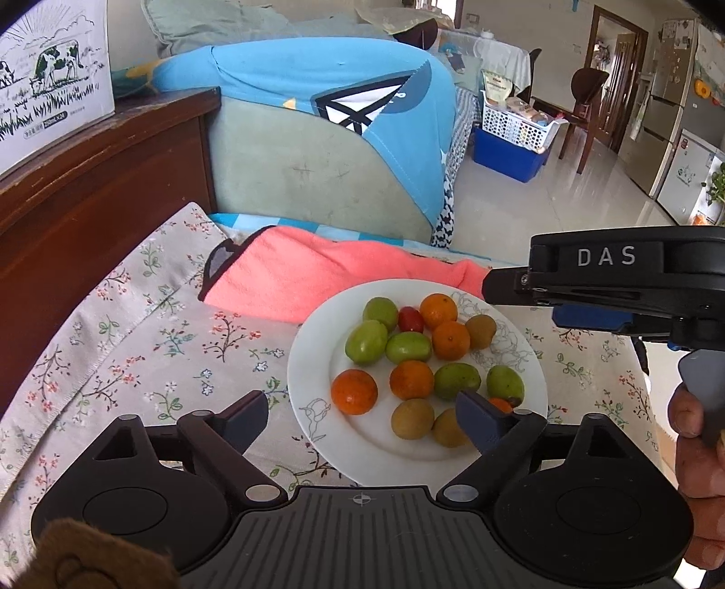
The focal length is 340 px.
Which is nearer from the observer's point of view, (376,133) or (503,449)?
(503,449)

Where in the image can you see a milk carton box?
[49,68]

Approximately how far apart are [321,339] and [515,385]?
153 mm

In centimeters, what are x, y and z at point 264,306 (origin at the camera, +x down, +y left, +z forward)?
(-0.6, 8.6, 28.8)

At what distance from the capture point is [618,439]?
0.069 meters

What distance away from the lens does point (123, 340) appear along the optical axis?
26.4 cm

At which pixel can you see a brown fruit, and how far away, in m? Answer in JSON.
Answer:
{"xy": [412, 418], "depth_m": 0.207}

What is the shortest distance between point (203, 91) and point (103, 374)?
0.340m

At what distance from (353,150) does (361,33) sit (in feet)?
4.071

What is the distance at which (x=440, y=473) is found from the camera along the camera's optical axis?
19.6 centimetres

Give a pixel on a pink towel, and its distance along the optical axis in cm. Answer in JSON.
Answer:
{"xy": [316, 276], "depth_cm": 30.6}

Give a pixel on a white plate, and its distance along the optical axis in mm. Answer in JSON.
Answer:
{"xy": [389, 458], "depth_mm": 203}

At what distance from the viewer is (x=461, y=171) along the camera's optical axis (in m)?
1.496

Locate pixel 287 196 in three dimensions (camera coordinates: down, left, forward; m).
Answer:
(-0.156, 0.101, 0.427)

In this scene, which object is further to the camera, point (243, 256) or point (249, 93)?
point (249, 93)

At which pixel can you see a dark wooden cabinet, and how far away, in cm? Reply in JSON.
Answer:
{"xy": [91, 190], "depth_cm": 22.8}

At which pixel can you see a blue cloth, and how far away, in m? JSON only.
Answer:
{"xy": [342, 86], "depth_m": 0.309}

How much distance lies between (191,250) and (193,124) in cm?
16.6

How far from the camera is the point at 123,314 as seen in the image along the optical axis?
27.3 centimetres

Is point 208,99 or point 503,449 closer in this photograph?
point 503,449

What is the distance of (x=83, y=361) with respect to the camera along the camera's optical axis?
225 mm

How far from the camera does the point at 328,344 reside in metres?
0.266

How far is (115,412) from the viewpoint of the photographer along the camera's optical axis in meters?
0.209
